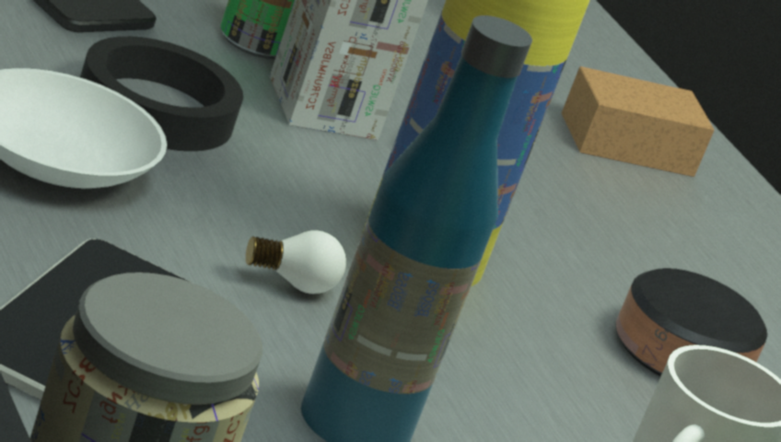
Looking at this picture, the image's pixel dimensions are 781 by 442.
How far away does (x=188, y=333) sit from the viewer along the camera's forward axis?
1.03 metres

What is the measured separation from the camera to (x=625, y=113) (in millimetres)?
1621

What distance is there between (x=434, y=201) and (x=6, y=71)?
1.175 ft

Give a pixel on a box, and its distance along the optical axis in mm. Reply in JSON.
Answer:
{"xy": [636, 122], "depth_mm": 1626}

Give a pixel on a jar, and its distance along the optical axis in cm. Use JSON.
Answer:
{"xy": [151, 366], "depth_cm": 99.8}

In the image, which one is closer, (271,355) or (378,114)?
(271,355)

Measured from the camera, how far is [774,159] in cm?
408.1

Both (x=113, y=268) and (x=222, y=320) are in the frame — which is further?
(x=113, y=268)

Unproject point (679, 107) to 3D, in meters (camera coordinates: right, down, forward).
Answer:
(0.198, -0.078, 1.653)

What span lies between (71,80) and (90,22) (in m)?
0.13

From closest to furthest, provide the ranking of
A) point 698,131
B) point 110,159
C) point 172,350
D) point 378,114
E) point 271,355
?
1. point 172,350
2. point 271,355
3. point 110,159
4. point 378,114
5. point 698,131

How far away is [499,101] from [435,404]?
21.0 centimetres

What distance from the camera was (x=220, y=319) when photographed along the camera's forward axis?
3.436ft

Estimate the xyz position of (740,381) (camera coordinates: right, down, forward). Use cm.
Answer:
(18.3, 8.4, 126.1)

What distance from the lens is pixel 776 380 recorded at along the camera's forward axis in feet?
4.09

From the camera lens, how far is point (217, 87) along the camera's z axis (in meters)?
1.50

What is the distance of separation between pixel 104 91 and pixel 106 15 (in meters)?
0.15

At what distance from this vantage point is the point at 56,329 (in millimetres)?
1218

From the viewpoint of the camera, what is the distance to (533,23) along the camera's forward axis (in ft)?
4.34
